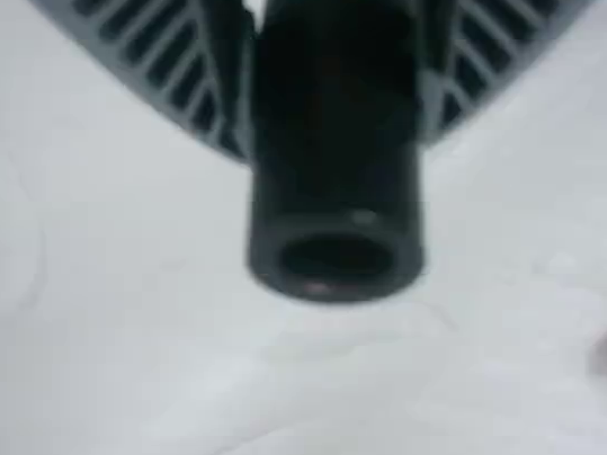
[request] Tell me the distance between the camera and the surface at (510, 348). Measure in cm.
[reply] 31.1 cm
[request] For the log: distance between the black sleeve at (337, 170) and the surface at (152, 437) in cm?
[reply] 29.8 cm
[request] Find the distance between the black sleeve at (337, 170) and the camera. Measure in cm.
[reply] 10.7 cm
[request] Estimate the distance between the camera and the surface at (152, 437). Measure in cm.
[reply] 33.9 cm
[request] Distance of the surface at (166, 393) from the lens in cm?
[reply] 33.8 cm
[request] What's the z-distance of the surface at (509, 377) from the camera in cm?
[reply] 30.6 cm
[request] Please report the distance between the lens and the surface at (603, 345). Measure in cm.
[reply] 29.9 cm
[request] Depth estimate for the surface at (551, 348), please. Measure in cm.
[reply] 30.6 cm
